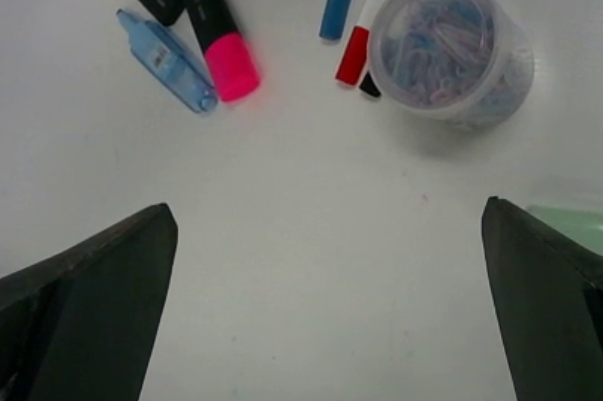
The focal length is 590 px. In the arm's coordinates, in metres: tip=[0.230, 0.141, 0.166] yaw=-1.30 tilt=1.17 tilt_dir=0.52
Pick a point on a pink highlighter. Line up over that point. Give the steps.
Pink highlighter: at (234, 74)
Going straight down, the gripper lands at: (498, 239)
Error right in the picture ≈ -0.139 m
Error up in the picture ≈ 0.098 m
Picture right, in the arm's axes = (cos(yaw), sin(yaw)) = (cos(-1.30), sin(-1.30)) = (0.267, -0.964)
Picture up, in the arm's axes = (-sin(yaw), cos(yaw)) = (0.964, 0.267)
Move = error right * picture right + error up * picture up = -0.139 * (0.267, -0.964) + 0.098 * (0.964, 0.267) = (0.057, 0.160) m
Target = tip + move = (0.230, 0.141) + (0.057, 0.160) = (0.287, 0.301) m
Length of the move = sqrt(0.057^2 + 0.160^2) = 0.170 m
Lined up before moving (within 0.02 m)? 0.170 >= 0.02, so no
